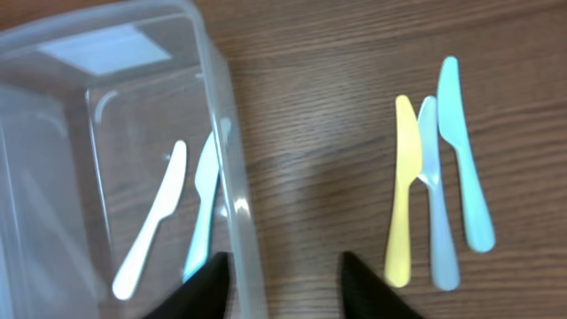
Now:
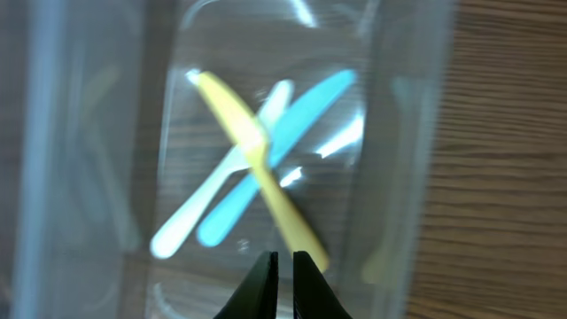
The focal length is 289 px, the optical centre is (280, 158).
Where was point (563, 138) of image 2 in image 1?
[383, 127]
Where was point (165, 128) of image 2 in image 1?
[102, 200]
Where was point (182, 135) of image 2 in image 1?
[118, 200]
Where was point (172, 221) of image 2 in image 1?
[126, 268]
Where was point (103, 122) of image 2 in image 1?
[57, 207]
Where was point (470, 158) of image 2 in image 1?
[325, 159]
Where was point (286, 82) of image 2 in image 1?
[181, 141]
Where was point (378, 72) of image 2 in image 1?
[242, 115]
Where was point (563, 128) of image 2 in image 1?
[382, 120]
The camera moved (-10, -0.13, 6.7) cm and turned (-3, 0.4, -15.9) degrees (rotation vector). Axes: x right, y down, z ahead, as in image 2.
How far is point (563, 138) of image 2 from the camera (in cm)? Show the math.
In image 1: (383, 127)
Lens distortion: small
With the camera's turn undone = (383, 127) rotated by (3, -0.4, 15.9) degrees = (388, 141)
Parallax in x = 388 − 563 = -175 px
Pixels from centre = 388 − 280 = 108 px
Depth = (focal length × move right − pixels from centre × move ahead) / parallax = (289 × (-10) − 108 × 6.7) / (-175) = (-2890 − 723.6) / (-175) = -3613.6 / (-175) = 20.6 cm
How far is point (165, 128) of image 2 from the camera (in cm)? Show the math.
In image 1: (102, 200)
Lens distortion: small
With the camera's turn undone = (102, 200) rotated by (3, -0.4, 15.9) degrees = (97, 134)
Parallax in x = 97 − 165 = -68 px
Pixels from centre = 97 − 280 = -183 px
Depth = (focal length × move right − pixels from centre × move ahead) / parallax = (289 × (-10) − (-183) × 6.7) / (-68) = (-2890 − (-1226.1)) / (-68) = -1663.9 / (-68) = 24.5 cm
